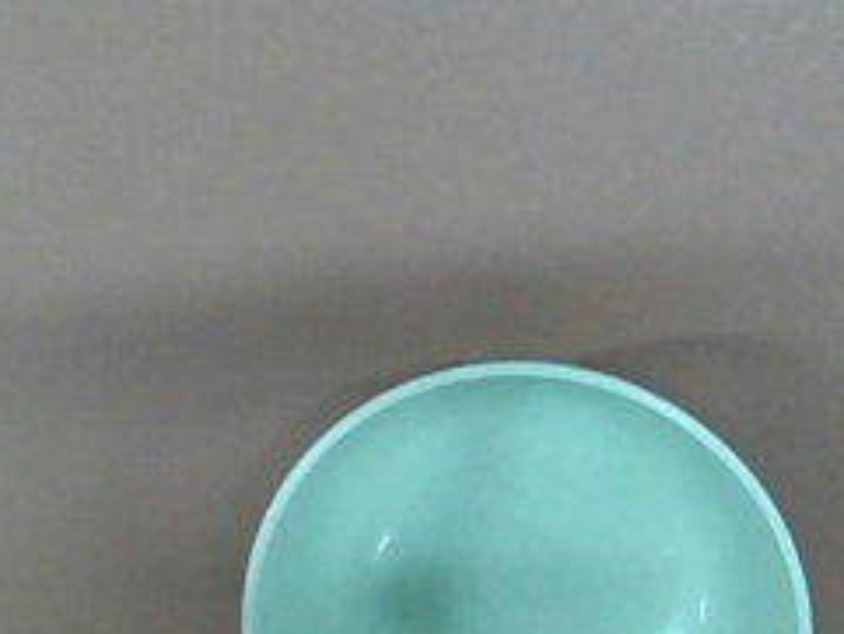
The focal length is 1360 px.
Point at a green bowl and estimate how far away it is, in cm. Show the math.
Location: (523, 607)
Endpoints: (246, 630), (810, 630)
Span in the image = 810 - 246 = 564 px
Physical span ≈ 14.0 cm
Distance = focal length * physical span / span in the image = 1360 * 14.0 / 564 = 33.8 cm
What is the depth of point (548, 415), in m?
0.35
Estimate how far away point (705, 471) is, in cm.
33.9
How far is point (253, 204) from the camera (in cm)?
35.1
